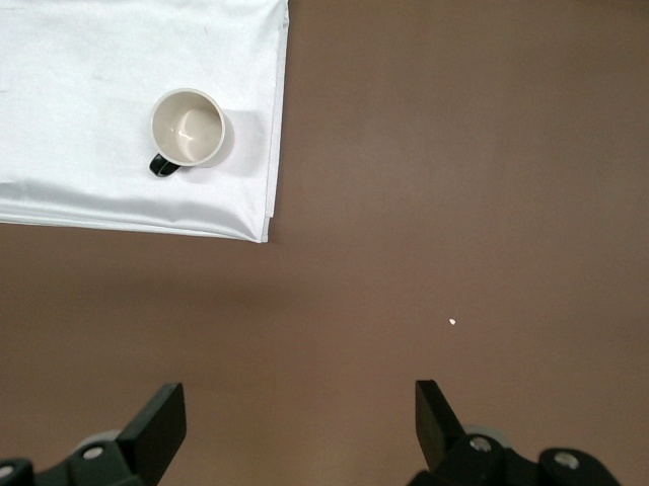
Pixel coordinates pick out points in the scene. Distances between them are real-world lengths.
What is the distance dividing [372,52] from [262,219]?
28.9 centimetres

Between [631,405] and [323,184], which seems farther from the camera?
[631,405]

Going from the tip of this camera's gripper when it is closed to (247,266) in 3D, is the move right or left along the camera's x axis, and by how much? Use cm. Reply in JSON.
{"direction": "left", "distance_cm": 10.8}

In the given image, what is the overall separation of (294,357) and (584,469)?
1.798 feet

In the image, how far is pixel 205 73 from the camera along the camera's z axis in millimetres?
557

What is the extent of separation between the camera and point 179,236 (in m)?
0.585

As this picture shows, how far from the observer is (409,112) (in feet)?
1.881

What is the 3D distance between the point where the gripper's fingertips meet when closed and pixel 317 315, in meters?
0.446

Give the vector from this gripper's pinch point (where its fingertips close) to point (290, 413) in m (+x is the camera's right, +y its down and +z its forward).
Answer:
(-0.047, 0.211, 0.461)

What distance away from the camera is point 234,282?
59.6 cm

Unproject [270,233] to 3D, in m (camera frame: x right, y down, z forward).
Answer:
(-0.085, -0.017, 0.589)

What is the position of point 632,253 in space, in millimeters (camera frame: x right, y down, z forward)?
(480, 14, 611)

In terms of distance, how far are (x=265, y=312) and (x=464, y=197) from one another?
0.350m

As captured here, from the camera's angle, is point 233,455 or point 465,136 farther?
point 233,455

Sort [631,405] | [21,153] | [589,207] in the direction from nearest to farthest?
[21,153] → [589,207] → [631,405]

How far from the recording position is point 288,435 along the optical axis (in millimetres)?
630

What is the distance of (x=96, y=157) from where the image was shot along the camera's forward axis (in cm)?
56.6

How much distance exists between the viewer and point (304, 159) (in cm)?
57.7

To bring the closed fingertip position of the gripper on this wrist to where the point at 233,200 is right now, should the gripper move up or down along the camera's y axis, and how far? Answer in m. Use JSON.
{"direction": "up", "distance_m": 0.124}

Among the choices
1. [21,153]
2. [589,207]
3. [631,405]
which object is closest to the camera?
[21,153]

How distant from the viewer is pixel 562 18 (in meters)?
0.563

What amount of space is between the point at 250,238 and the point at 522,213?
0.413m

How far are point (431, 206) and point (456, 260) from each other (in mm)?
94

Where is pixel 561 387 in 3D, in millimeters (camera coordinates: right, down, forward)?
(383, 233, 634)

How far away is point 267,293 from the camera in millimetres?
600

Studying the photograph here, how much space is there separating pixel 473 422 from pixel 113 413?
0.578 meters
